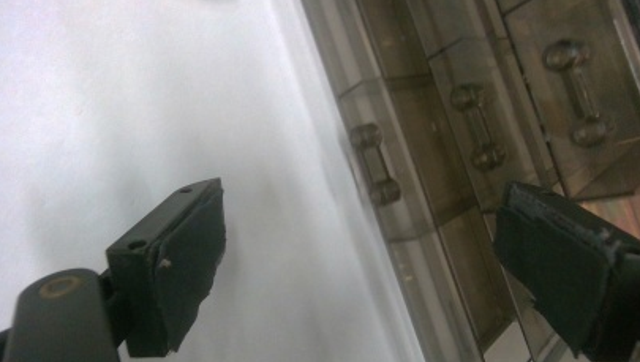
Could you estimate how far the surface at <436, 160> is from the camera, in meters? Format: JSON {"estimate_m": 0.157}
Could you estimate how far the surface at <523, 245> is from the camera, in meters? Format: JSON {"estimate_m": 0.083}
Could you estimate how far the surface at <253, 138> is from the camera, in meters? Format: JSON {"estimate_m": 0.138}
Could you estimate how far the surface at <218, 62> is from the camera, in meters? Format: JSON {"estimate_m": 0.137}
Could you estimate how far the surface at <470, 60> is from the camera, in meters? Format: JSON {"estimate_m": 0.135}
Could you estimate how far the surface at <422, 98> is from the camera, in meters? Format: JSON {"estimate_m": 0.156}
